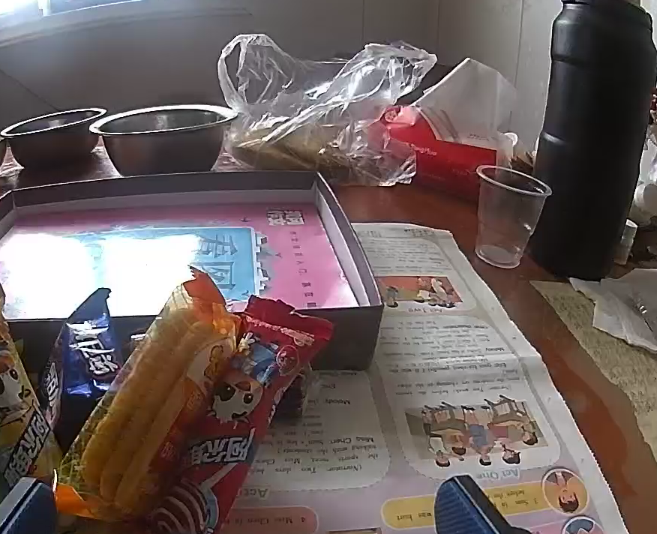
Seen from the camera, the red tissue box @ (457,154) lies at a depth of 506 millimetres.
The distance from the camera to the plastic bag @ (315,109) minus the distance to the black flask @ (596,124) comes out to 104 millimetres.
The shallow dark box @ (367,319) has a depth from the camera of 230 millimetres.
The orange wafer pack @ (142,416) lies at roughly 135 millimetres from the camera.
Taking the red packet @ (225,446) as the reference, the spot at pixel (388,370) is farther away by 99 millimetres.
